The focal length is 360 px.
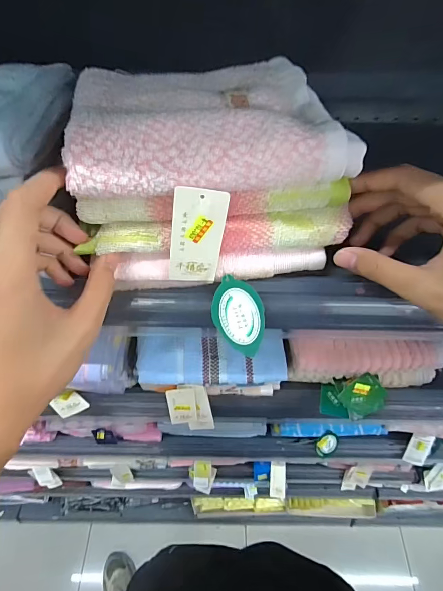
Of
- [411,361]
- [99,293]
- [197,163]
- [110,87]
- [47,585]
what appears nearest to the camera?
[197,163]

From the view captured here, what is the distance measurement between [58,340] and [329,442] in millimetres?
563

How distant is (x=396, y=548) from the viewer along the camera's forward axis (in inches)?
51.49

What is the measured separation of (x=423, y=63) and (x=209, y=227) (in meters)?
0.727

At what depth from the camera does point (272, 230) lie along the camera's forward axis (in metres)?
0.263

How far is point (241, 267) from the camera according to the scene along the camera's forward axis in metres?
0.279

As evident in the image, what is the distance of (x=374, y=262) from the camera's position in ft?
0.829

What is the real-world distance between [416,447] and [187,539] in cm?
116.5

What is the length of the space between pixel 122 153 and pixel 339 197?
0.153 metres

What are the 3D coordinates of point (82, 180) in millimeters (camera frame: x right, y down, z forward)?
(-83, -69, 215)

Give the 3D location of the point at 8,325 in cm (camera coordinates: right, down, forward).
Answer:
(-11.5, 1.6, 19.4)

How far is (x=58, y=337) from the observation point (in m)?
0.216

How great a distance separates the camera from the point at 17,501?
1.252m

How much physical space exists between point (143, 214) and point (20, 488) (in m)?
1.381

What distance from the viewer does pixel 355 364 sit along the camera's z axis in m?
0.426

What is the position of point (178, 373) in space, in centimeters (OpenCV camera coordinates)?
(-5.2, 9.3, 43.0)

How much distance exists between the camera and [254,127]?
226 millimetres

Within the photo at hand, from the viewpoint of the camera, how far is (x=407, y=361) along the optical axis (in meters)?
0.428

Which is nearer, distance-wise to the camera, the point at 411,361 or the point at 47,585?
the point at 411,361

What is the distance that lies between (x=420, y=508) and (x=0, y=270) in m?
1.634

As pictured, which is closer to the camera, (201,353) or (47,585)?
(201,353)

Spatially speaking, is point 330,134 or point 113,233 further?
point 113,233

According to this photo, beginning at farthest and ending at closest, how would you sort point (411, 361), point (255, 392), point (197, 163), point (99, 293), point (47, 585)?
point (47, 585), point (255, 392), point (411, 361), point (99, 293), point (197, 163)
